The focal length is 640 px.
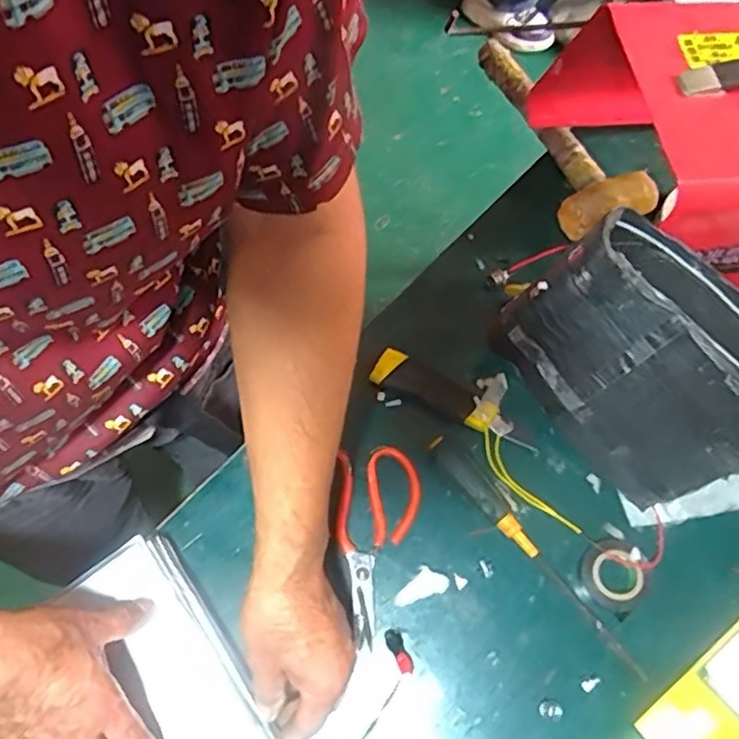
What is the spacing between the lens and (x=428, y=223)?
5.322 feet

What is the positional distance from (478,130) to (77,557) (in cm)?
140.2

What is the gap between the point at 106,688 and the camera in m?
0.43

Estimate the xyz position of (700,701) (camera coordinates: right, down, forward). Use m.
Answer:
(0.272, 0.274, 0.526)

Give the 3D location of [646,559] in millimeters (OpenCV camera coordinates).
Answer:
(241, 167, 562)

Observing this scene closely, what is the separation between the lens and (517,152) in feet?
5.22

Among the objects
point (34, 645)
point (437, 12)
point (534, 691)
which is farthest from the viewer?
point (437, 12)

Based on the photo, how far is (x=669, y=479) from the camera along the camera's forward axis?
57.8 centimetres

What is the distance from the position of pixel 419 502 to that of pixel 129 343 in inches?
13.35

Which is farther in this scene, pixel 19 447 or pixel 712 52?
pixel 712 52

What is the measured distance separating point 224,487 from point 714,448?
439 mm

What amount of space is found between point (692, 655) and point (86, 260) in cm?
56.0

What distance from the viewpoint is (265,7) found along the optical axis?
0.694ft

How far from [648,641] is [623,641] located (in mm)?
20

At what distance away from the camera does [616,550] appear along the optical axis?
56.7cm

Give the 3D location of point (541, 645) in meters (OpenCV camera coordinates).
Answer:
(0.151, 0.241, 0.556)

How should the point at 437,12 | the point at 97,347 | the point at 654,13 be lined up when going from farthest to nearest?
1. the point at 437,12
2. the point at 654,13
3. the point at 97,347

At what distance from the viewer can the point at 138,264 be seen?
0.27 meters

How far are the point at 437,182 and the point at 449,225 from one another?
273mm

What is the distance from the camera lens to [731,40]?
23.48 inches

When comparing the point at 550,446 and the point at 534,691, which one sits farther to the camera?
the point at 550,446

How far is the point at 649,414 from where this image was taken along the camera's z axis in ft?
1.83
